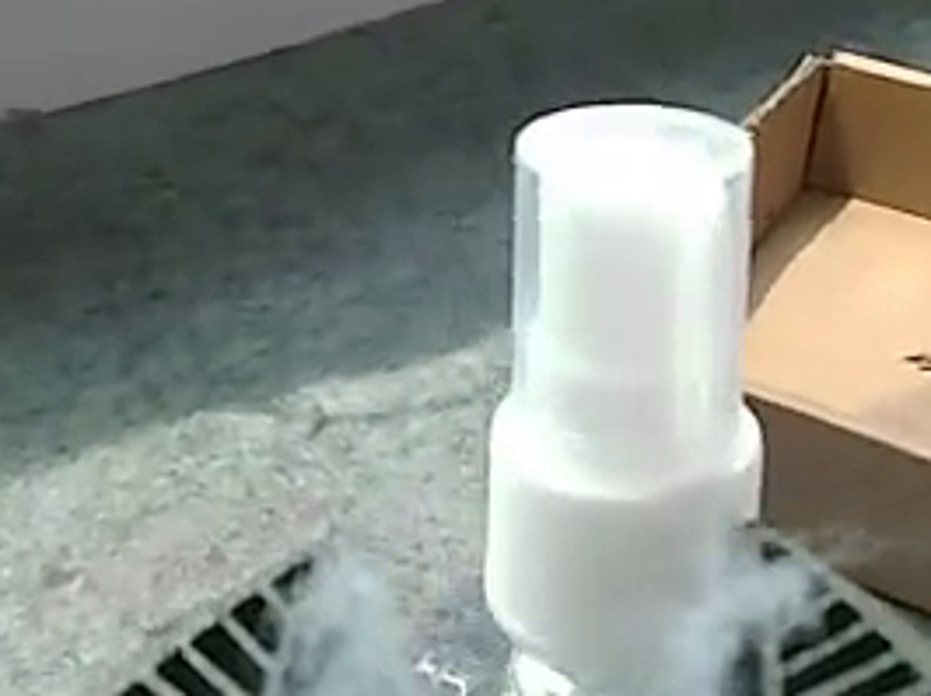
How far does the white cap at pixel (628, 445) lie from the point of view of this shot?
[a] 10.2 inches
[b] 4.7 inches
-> [b]
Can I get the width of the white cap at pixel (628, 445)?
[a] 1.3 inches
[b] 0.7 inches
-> [b]
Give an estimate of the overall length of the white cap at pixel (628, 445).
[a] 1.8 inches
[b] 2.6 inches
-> [a]
